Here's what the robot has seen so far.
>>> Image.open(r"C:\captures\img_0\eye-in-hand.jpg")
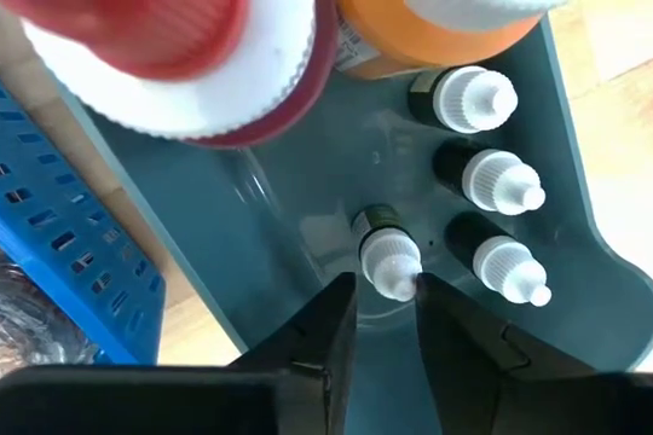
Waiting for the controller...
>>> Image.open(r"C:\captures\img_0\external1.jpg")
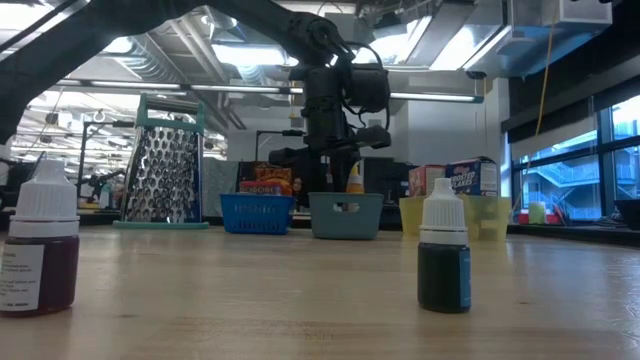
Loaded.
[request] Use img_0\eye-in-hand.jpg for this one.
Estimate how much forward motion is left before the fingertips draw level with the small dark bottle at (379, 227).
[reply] 22 mm
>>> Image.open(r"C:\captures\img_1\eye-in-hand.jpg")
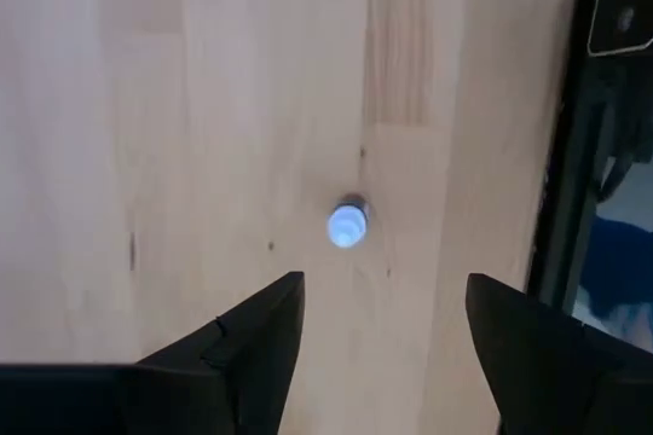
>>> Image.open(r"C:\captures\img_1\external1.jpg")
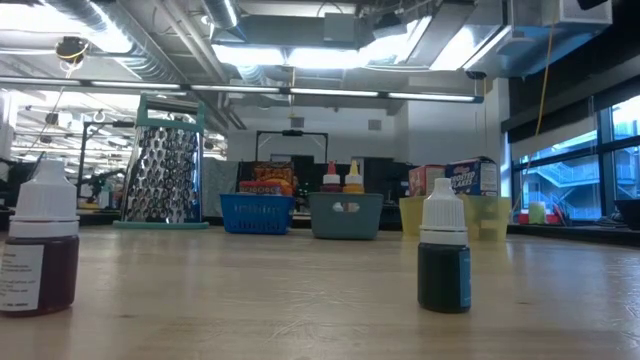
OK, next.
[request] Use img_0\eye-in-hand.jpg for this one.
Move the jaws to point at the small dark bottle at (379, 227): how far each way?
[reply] 0 mm to the left; 10 mm up
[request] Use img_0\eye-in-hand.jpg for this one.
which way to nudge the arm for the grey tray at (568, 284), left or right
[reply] Right
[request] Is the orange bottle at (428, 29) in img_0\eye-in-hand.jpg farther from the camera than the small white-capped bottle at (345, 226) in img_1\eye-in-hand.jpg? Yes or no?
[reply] No
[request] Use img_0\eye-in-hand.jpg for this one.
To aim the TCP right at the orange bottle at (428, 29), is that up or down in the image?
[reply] Up
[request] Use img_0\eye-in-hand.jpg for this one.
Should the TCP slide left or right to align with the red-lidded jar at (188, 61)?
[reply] Left
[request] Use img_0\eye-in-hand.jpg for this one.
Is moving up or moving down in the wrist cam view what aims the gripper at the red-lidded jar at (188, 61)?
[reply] Up
